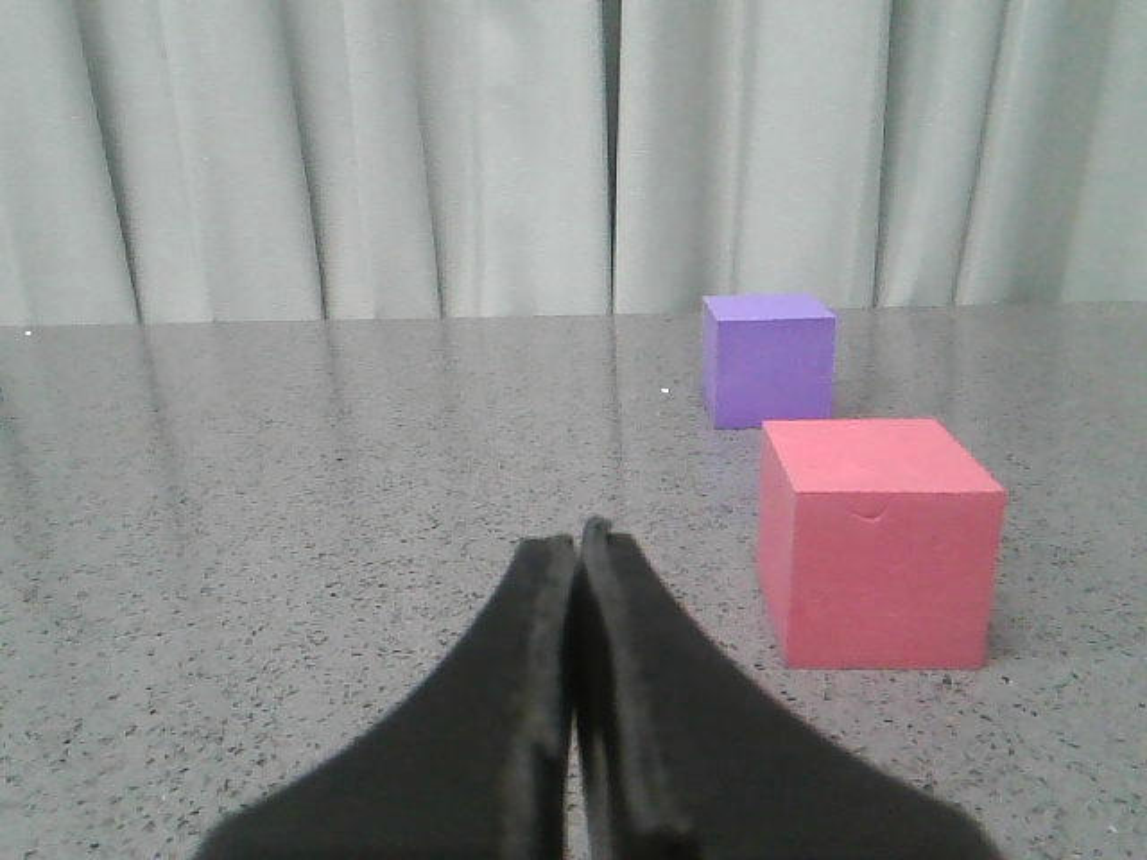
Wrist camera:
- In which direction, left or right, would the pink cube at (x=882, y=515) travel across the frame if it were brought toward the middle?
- left
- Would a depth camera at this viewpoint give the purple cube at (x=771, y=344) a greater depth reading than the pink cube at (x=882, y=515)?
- yes
